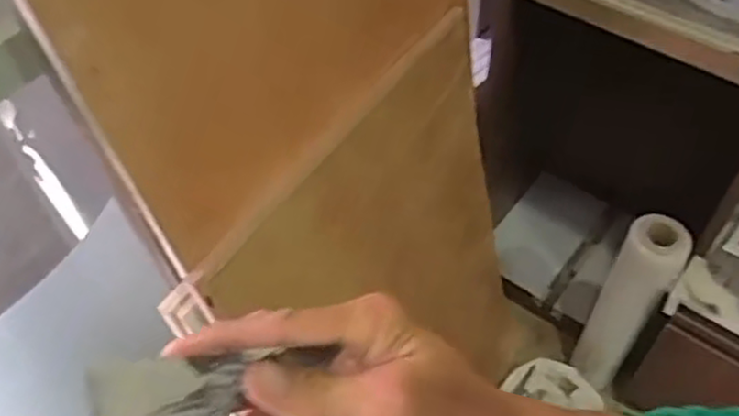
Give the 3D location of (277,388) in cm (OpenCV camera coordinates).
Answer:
(-3.6, 7.0, 27.8)

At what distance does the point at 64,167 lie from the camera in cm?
135.6

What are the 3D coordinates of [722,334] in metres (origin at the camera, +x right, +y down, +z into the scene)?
(0.550, 0.198, 1.111)

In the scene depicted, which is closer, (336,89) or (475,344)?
(336,89)

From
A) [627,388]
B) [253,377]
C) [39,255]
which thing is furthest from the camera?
[627,388]

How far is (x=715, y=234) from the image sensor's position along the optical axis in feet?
3.902

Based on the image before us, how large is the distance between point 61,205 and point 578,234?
3.604 feet

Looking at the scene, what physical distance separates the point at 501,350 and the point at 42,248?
92.4cm

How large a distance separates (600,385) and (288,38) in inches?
37.39

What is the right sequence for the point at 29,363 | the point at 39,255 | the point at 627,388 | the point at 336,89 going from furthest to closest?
the point at 627,388 > the point at 29,363 > the point at 39,255 > the point at 336,89

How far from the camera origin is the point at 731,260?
1129 mm

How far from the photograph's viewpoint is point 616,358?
134.5 cm

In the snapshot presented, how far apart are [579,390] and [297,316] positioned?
3.758 feet

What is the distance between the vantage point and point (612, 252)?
5.110ft

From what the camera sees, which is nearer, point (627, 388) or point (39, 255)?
point (39, 255)

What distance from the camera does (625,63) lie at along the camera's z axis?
1581mm

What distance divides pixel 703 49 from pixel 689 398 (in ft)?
2.523

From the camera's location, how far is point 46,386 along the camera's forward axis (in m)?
1.285

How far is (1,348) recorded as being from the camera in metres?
1.241

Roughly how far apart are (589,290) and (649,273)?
0.473 meters

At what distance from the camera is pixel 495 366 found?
150.9 centimetres

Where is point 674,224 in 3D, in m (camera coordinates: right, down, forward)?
(0.475, 0.026, 1.108)

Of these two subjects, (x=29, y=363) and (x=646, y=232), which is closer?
(x=646, y=232)
